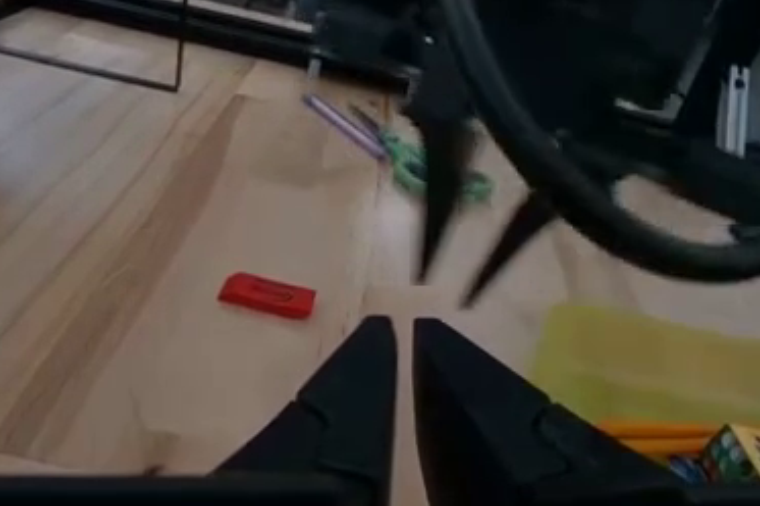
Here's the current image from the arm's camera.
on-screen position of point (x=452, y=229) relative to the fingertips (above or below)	Above.
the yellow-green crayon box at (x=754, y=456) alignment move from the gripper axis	Right by 172 millimeters / down by 136 millimeters.
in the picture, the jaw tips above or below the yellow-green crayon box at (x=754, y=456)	Above.
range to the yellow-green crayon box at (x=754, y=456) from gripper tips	264 millimeters.
